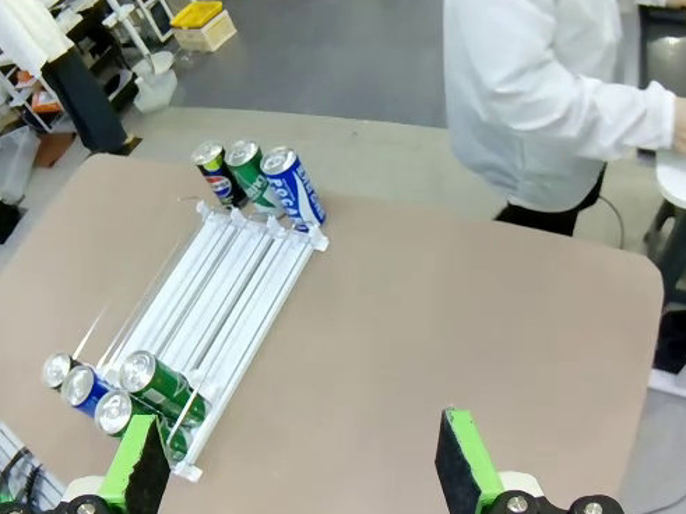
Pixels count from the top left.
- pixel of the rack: (215, 299)
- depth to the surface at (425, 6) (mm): 2467
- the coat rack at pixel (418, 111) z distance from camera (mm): not visible
